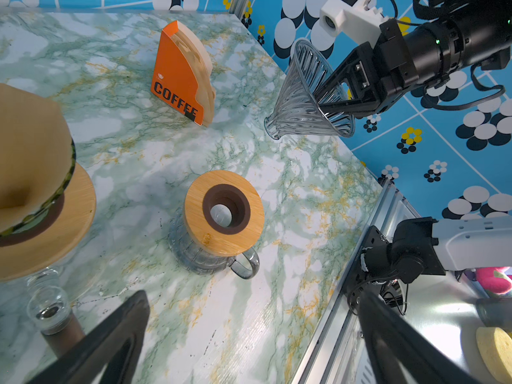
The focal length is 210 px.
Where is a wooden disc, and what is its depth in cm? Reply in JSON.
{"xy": [210, 191], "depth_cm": 25.6}
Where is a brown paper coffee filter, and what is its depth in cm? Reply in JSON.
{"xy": [3, 159], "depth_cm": 14.9}
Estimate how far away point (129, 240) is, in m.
0.290
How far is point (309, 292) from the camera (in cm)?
37.7
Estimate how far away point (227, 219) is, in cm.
27.9
